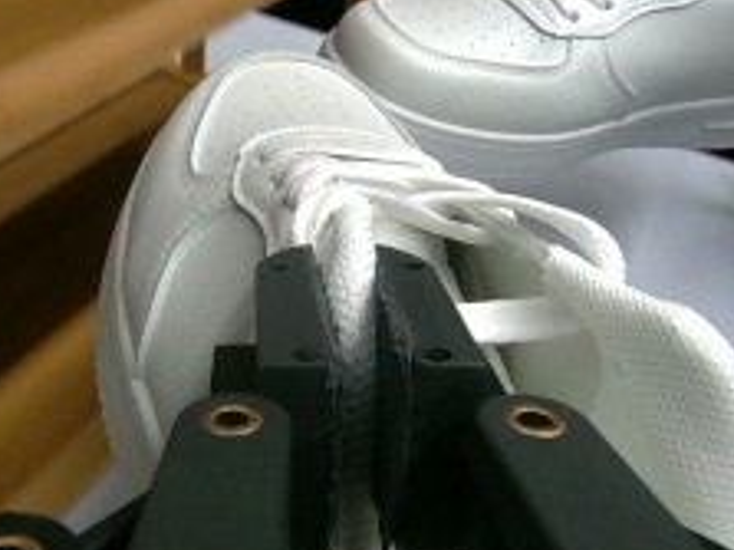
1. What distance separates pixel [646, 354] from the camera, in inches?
4.0 inches
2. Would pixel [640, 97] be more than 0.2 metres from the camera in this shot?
yes
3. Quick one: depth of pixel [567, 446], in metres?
0.070 metres
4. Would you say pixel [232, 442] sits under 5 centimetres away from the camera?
no
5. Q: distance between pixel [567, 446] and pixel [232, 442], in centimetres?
3.1 centimetres
